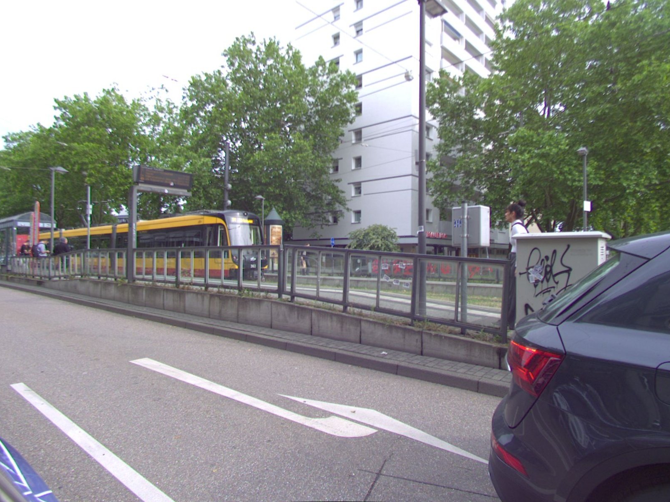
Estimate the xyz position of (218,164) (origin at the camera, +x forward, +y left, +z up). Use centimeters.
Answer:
(4023, 1113, 807)

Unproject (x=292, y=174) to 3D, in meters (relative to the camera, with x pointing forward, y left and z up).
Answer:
(34.43, 3.53, 6.13)

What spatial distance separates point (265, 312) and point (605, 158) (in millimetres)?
26417

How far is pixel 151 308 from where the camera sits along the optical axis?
404 inches

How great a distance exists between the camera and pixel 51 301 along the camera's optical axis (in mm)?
13394

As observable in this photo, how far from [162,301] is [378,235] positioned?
25.3 m

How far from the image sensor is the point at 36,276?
1779 centimetres

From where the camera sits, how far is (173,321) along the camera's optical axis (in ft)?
28.3

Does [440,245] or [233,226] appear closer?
[233,226]

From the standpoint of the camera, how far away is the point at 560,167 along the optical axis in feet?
87.3

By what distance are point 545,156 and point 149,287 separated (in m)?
22.5

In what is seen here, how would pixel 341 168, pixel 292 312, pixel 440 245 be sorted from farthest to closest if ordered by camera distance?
pixel 341 168, pixel 440 245, pixel 292 312

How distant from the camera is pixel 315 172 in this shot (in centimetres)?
4204

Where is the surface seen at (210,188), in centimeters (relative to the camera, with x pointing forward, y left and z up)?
(3981, 1174, 579)

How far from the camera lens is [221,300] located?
27.3ft

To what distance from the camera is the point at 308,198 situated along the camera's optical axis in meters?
42.5

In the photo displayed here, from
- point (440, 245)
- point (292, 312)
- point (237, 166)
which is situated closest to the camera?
point (292, 312)

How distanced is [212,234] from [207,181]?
1952 centimetres

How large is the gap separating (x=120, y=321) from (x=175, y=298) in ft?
4.09

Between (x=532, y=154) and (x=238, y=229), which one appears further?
(x=532, y=154)

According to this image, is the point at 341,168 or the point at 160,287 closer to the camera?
the point at 160,287

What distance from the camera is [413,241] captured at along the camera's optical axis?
36.8m

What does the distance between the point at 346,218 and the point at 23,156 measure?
38.4 metres
